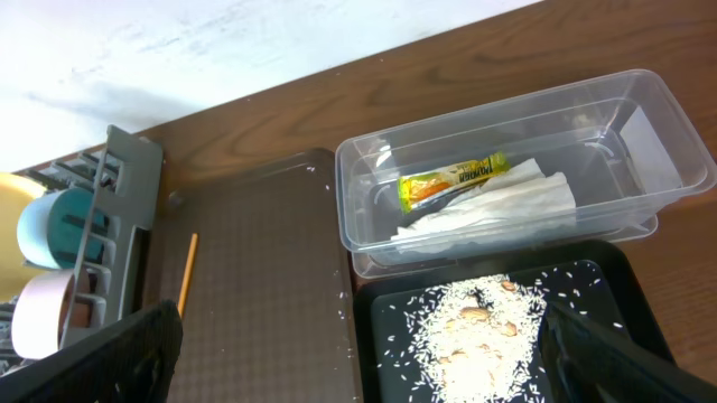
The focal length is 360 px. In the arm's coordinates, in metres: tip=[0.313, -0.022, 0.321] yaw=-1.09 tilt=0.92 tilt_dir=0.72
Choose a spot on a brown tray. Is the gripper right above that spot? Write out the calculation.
Brown tray: pixel (270, 341)
Spot straight below the gripper: (451, 367)
Offset right in the image ≈ -0.210 m
Offset up in the image ≈ 0.028 m
Image right, in the arm's axes = (cos(yaw), sin(yaw)) = (cos(-1.09), sin(-1.09)) = (0.462, -0.887)
Image up, in the arm's axes = (-sin(yaw), cos(yaw)) = (0.887, 0.462)
Move = offset right × image right + offset up × image up = -0.210 × (0.462, -0.887) + 0.028 × (0.887, 0.462) = (-0.072, 0.199) m
Target = tip + move = (0.313, -0.022) + (-0.072, 0.199) = (0.241, 0.177) m
Length of the move = √((-0.072)² + 0.199²) = 0.212 m
Lined up (within 0.02 m)? 0.212 ≥ 0.02, so no
